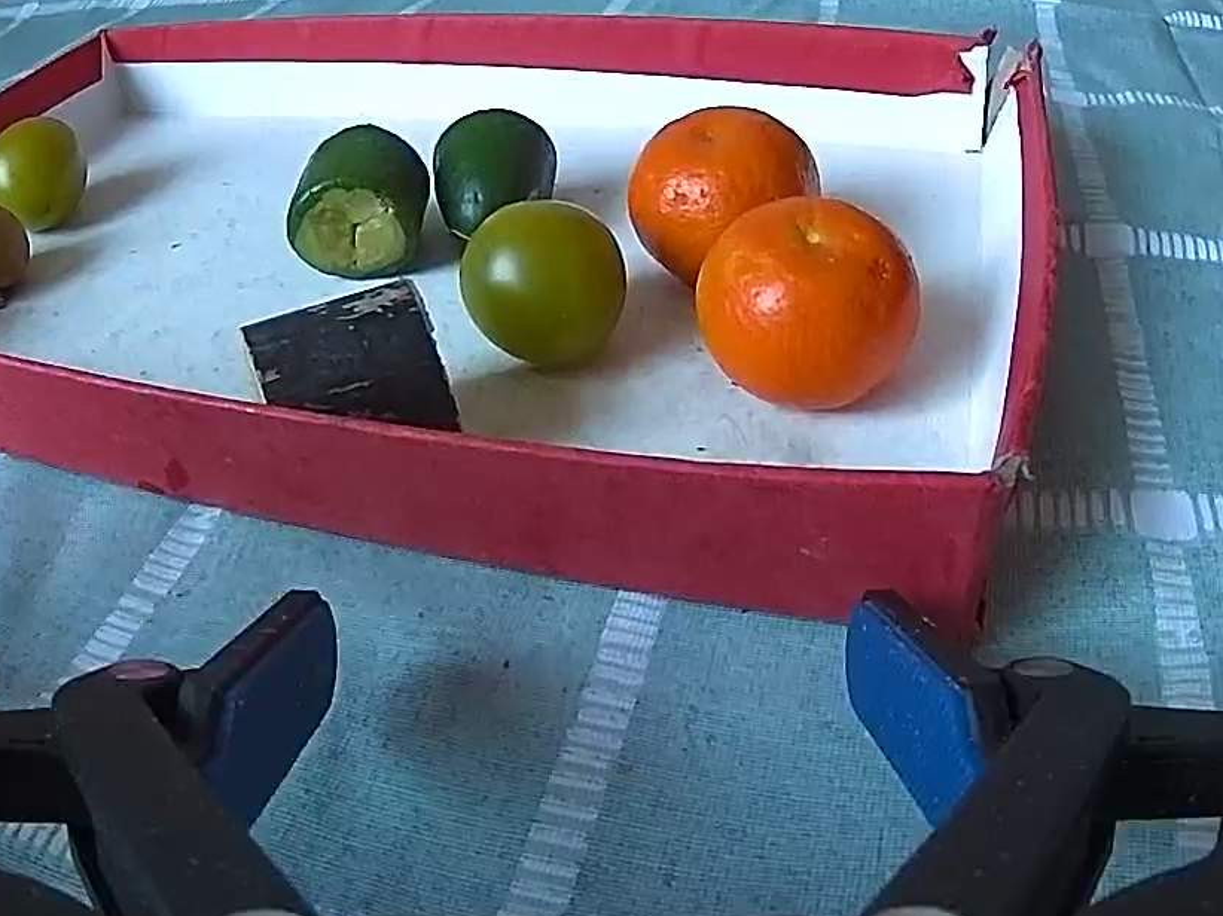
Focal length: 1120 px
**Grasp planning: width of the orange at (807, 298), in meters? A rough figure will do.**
0.04m

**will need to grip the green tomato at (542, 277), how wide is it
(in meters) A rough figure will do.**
0.04m

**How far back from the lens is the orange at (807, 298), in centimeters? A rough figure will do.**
21cm

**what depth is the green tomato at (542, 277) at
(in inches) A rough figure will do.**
9in

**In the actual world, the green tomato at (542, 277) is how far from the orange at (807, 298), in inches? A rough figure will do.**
2in

